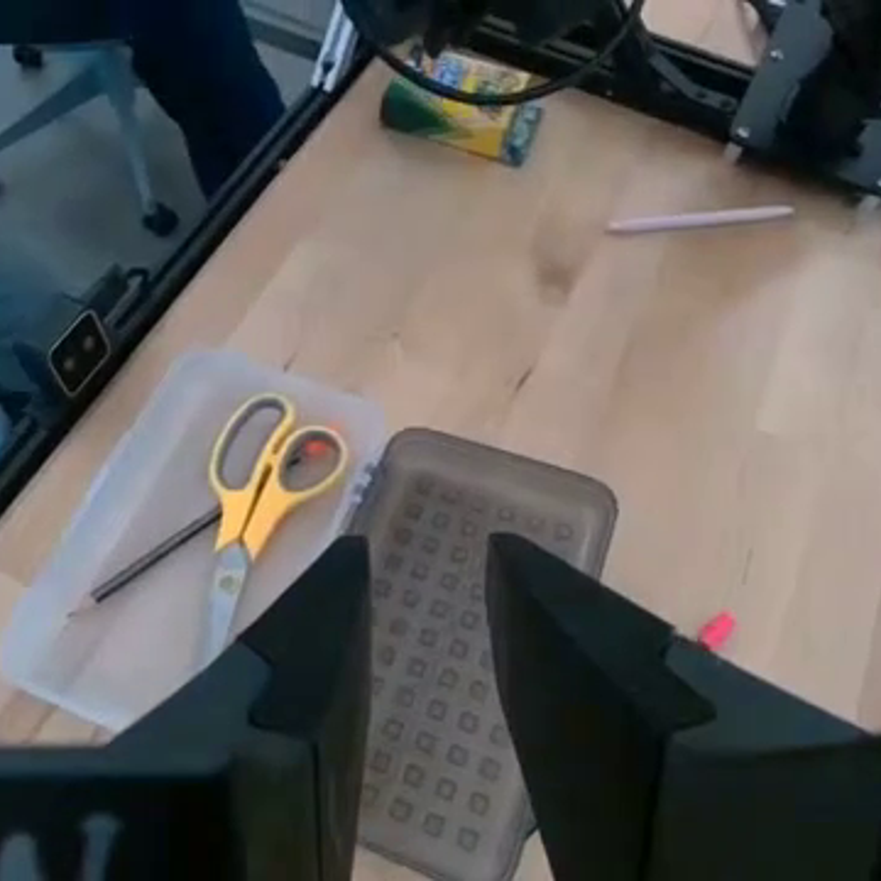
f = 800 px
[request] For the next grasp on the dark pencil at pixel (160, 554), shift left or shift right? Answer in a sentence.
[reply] The dark pencil at pixel (160, 554) is positioned to the gripper's left.
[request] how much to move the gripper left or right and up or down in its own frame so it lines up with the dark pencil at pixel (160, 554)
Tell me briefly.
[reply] Shift 0.124 m to the left and 0.164 m down.
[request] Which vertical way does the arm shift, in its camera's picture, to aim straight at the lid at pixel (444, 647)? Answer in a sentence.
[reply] To line up on the lid at pixel (444, 647), the camera view shows the gripper should go down.
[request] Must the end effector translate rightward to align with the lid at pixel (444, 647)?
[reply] yes
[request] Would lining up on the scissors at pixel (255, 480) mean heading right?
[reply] no
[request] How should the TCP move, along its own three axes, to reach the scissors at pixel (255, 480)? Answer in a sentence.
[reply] Move 0.071 m to the left, 0.130 m down and 0.331 m forward.
